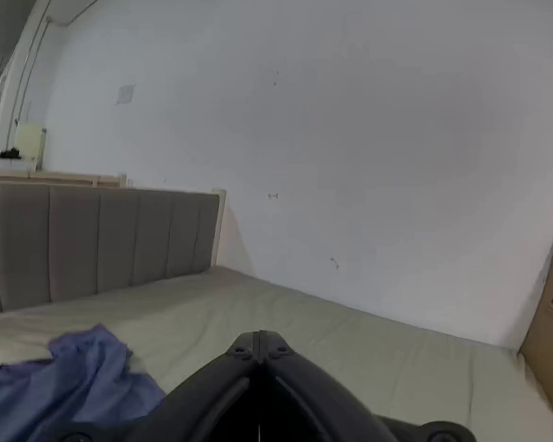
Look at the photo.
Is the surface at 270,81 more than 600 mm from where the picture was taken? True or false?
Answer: True.
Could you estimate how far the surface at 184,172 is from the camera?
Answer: 1429 mm.
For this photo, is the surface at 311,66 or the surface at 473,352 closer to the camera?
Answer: The surface at 473,352.
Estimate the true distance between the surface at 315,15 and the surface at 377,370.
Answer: 1469 mm.
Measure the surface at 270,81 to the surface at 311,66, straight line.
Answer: 212 mm.
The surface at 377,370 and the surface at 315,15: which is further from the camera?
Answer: The surface at 315,15.
